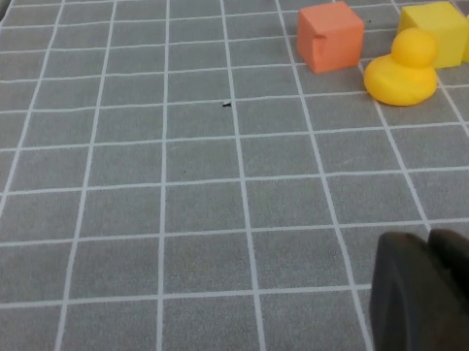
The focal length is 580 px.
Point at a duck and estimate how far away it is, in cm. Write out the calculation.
Location: (400, 79)
Edges: (399, 106), (401, 31)
Size in pixels = √((401 - 399)² + (106 - 31)²) = 75 px
Physical size ≈ 5.1 cm
Distance from the camera = focal length · physical size / size in pixels = 580 · 5.1 / 75 = 39.4 cm
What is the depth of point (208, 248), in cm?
32.8
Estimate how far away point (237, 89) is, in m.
0.435
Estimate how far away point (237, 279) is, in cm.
31.1
